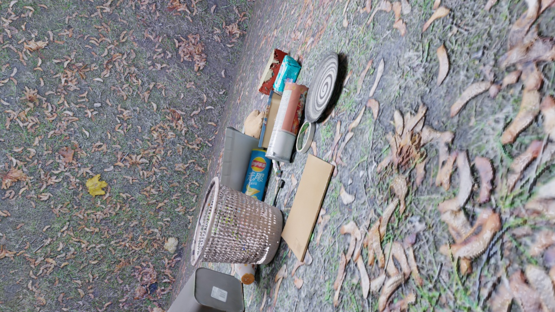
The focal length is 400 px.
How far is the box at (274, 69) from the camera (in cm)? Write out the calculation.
Edge pixels: (280, 50), (262, 93)
True span across the view ≈ 17.6 cm
Span in pixels = sqrt((280 - 262)^2 + (93 - 50)^2) = 47 px
Depth = focal length * true span / span in pixels = 400 * 17.6 / 47 = 149.8 cm
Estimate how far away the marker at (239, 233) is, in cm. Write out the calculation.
Edge pixels: (239, 208), (239, 245)
True span across the view ≈ 11.8 cm
Span in pixels = 245 - 208 = 37 px
Depth = focal length * true span / span in pixels = 400 * 11.8 / 37 = 127.6 cm
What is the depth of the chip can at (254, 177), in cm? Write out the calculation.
Edge pixels: (263, 149), (251, 196)
True span across the view ≈ 15.6 cm
Span in pixels = sqrt((263 - 251)^2 + (196 - 149)^2) = 49 px
Depth = focal length * true span / span in pixels = 400 * 15.6 / 49 = 127.3 cm
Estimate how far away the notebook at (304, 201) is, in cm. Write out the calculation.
Edge pixels: (322, 159), (292, 251)
True span across the view ≈ 21.3 cm
Span in pixels = sqrt((322 - 292)^2 + (251 - 159)^2) = 97 px
Depth = focal length * true span / span in pixels = 400 * 21.3 / 97 = 87.8 cm
